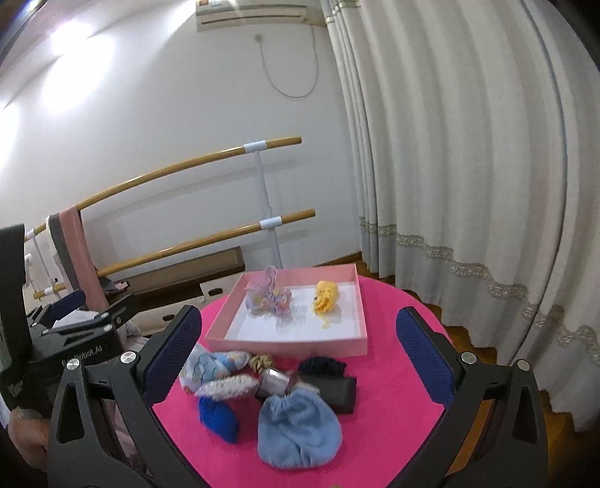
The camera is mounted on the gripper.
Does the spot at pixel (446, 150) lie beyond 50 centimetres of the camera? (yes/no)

Yes

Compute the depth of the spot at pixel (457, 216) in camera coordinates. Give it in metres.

0.944 metres

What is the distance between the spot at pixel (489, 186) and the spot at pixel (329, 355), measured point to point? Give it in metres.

0.950 metres

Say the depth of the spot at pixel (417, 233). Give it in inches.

51.3 inches

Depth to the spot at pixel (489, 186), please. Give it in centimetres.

71.9 centimetres

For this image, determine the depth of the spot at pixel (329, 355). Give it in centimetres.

35.6 centimetres

